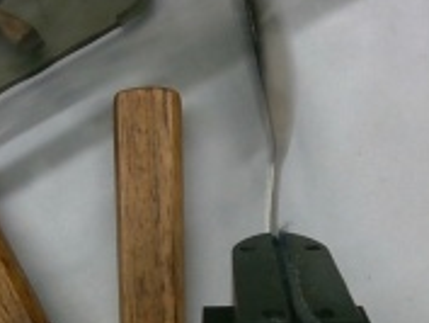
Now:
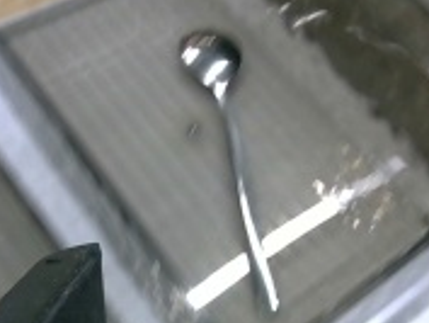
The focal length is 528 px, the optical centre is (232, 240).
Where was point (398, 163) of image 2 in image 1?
out of view
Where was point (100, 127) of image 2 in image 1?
out of view
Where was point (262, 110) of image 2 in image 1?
out of view
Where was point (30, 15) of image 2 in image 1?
out of view
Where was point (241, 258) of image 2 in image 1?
out of view
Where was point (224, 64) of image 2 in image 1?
out of view
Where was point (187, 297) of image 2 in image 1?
out of view
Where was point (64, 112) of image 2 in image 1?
out of view
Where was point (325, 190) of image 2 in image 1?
out of view
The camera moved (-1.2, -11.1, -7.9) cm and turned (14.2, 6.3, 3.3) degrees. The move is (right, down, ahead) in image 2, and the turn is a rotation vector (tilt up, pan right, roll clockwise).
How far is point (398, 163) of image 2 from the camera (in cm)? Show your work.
In image 1: out of view, so can't triangulate
Depth ≈ 30.2 cm
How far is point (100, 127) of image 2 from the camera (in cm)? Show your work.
In image 1: out of view, so can't triangulate
Depth ≈ 29.2 cm
